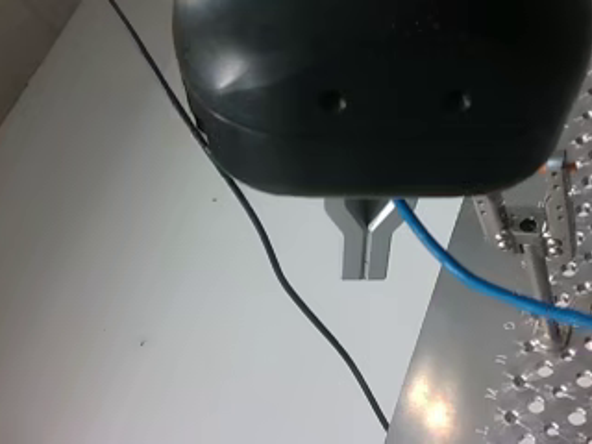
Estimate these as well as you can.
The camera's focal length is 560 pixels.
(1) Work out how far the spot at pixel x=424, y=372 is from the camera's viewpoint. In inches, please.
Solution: It's roughly 12.7 in from the lens.
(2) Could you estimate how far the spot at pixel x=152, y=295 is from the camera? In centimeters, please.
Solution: Around 142.3 cm.
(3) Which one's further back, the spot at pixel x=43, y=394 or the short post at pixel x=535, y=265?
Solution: The spot at pixel x=43, y=394 is the farther one.
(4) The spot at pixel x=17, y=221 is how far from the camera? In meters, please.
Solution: It's roughly 1.860 m from the lens.
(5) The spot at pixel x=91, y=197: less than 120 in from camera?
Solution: Yes.
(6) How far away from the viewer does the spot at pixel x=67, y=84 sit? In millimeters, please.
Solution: 2180 mm from the camera.
